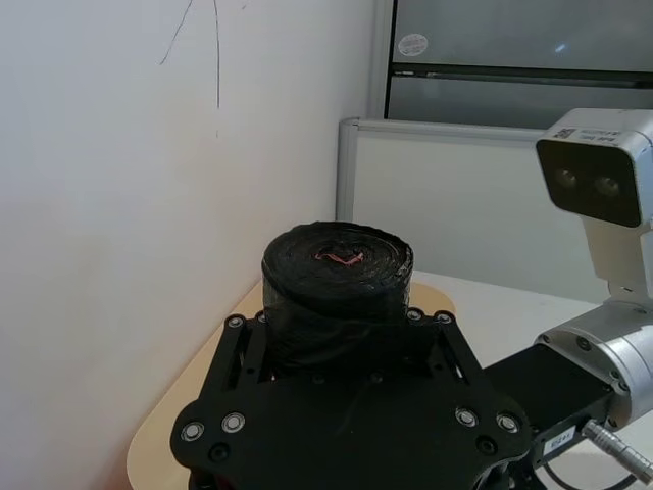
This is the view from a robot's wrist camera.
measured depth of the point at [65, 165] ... 0.24 m
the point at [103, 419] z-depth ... 0.30 m
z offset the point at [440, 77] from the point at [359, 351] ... 0.82 m
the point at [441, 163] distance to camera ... 0.75 m
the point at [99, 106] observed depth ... 0.26 m
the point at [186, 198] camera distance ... 0.36 m
